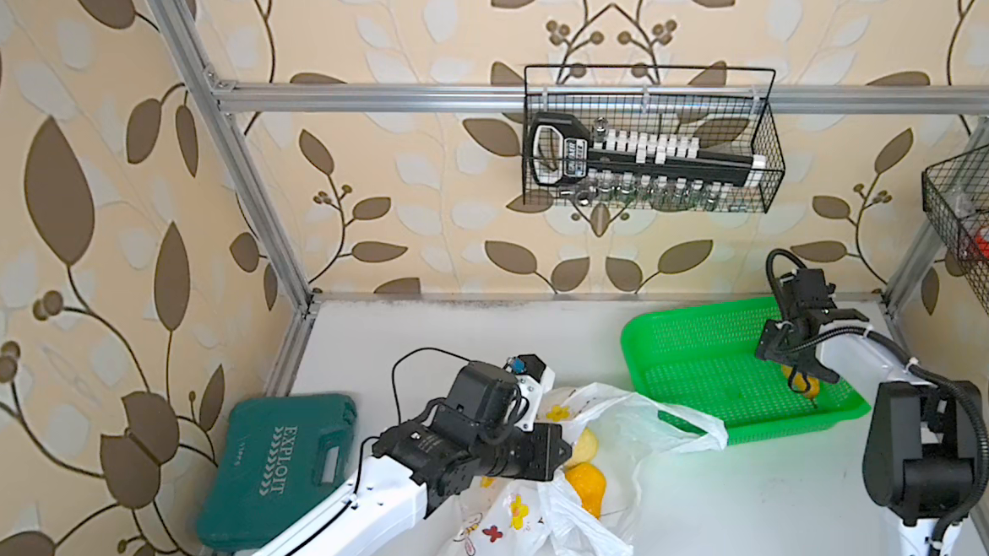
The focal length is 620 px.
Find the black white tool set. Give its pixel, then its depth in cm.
(566, 149), 85.5 cm
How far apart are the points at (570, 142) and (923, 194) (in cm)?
51.6
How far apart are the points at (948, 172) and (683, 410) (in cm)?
50.1
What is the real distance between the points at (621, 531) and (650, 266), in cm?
54.7
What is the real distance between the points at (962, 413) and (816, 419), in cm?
34.2
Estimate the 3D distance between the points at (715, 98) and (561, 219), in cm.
34.0
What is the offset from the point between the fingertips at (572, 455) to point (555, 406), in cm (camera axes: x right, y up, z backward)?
-2.2, 5.8, -7.5
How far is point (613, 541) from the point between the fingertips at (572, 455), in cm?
13.2
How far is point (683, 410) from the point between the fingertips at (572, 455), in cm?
16.7
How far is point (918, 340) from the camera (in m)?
1.217
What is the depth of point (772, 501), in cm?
96.0
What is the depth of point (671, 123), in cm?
96.4
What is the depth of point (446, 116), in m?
0.983
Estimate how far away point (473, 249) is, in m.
1.189
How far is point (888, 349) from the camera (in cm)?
69.8
